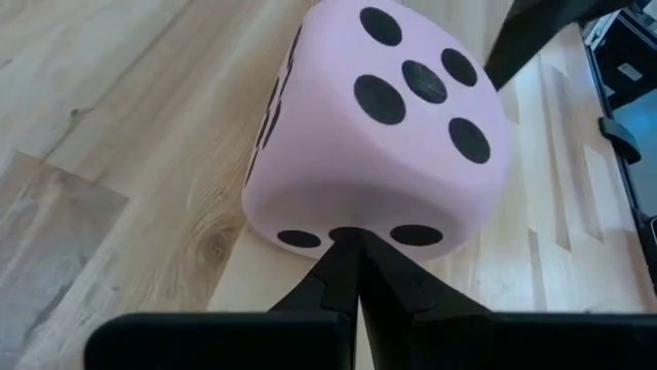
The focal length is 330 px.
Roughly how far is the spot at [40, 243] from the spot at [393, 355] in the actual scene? 4.7 inches.
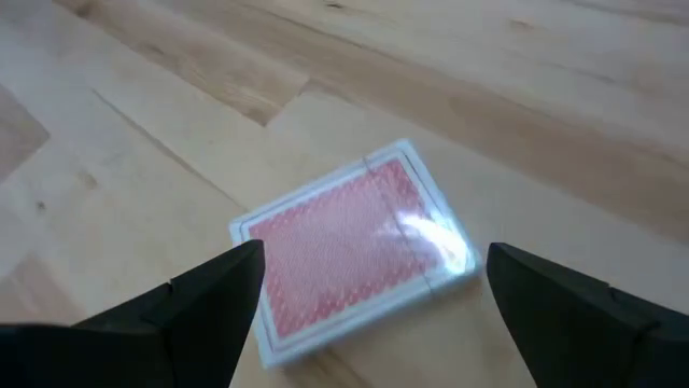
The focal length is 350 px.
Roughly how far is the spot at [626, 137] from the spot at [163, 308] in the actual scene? 7.4 inches.
